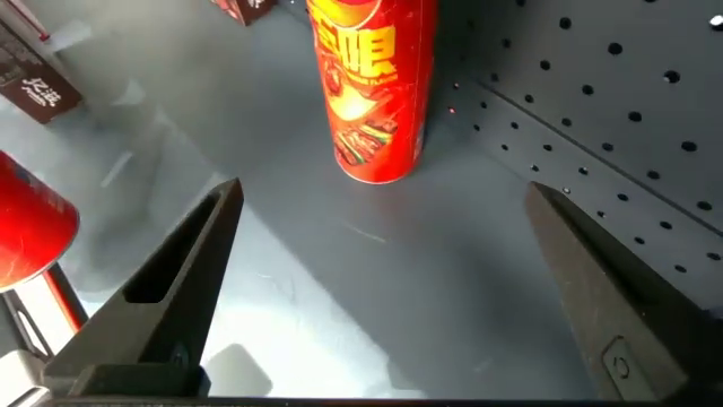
**What depth does the camera see the point at (582, 136) at? Measure in cm. Just the number.**
20.7

**How much larger is the depth of the point at (627, 231) than that of the point at (379, 53)? Measure in cm. Just the number.**
5.9

**Determine whether the point at (393, 171) is positioned at a distance of less than 20cm from the camera.**
no

